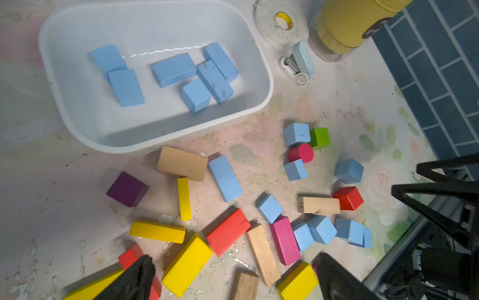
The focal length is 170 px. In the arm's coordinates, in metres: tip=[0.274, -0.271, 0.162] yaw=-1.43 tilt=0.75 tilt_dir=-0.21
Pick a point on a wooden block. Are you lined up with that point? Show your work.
Wooden block: at (178, 163)
Going straight down, the gripper lands at: (201, 224)
Error right in the picture ≈ -0.036 m
Error up in the picture ≈ 0.074 m
Picture right, in the arm's axes = (cos(yaw), sin(yaw)) = (cos(-1.43), sin(-1.43)) = (0.140, -0.990)
Picture up, in the arm's axes = (-sin(yaw), cos(yaw)) = (0.990, 0.140)
Move = error right × picture right + error up × picture up = -0.036 × (0.140, -0.990) + 0.074 × (0.990, 0.140) = (0.068, 0.046) m
Goal = tip + move = (0.274, -0.271) + (0.068, 0.046) = (0.342, -0.225) m
Length of the move = √(0.068² + 0.046²) = 0.082 m
Lined up (within 0.02 m)? 0.082 ≥ 0.02, so no
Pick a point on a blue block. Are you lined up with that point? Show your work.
Blue block: at (230, 189)
Going straight down, the gripper lands at: (201, 224)
Error right in the picture ≈ 0.037 m
Error up in the picture ≈ 0.045 m
Picture right, in the arm's axes = (cos(yaw), sin(yaw)) = (cos(-1.43), sin(-1.43)) = (0.140, -0.990)
Picture up, in the arm's axes = (-sin(yaw), cos(yaw)) = (0.990, 0.140)
Move = error right × picture right + error up × picture up = 0.037 × (0.140, -0.990) + 0.045 × (0.990, 0.140) = (0.050, -0.030) m
Goal = tip + move = (0.274, -0.271) + (0.050, -0.030) = (0.324, -0.301) m
Length of the move = √(0.050² + (-0.030)²) = 0.058 m
Lined up (within 0.02 m)? 0.058 ≥ 0.02, so no
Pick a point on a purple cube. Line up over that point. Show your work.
Purple cube: at (127, 191)
Going straight down, the gripper lands at: (201, 224)
Error right in the picture ≈ -0.089 m
Error up in the picture ≈ 0.041 m
Picture right, in the arm's axes = (cos(yaw), sin(yaw)) = (cos(-1.43), sin(-1.43)) = (0.140, -0.990)
Picture up, in the arm's axes = (-sin(yaw), cos(yaw)) = (0.990, 0.140)
Move = error right × picture right + error up × picture up = -0.089 × (0.140, -0.990) + 0.041 × (0.990, 0.140) = (0.028, 0.094) m
Goal = tip + move = (0.274, -0.271) + (0.028, 0.094) = (0.302, -0.177) m
Length of the move = √(0.028² + 0.094²) = 0.098 m
Lined up to begin with (within 0.02 m)? 0.098 ≥ 0.02, so no
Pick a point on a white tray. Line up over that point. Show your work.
White tray: at (152, 30)
Going straight down, the gripper lands at: (201, 224)
Error right in the picture ≈ -0.081 m
Error up in the picture ≈ 0.243 m
Picture right, in the arm's axes = (cos(yaw), sin(yaw)) = (cos(-1.43), sin(-1.43)) = (0.140, -0.990)
Picture up, in the arm's axes = (-sin(yaw), cos(yaw)) = (0.990, 0.140)
Move = error right × picture right + error up × picture up = -0.081 × (0.140, -0.990) + 0.243 × (0.990, 0.140) = (0.229, 0.114) m
Goal = tip + move = (0.274, -0.271) + (0.229, 0.114) = (0.503, -0.157) m
Length of the move = √(0.229² + 0.114²) = 0.256 m
Lined up to begin with (within 0.02 m)? 0.256 ≥ 0.02, so no
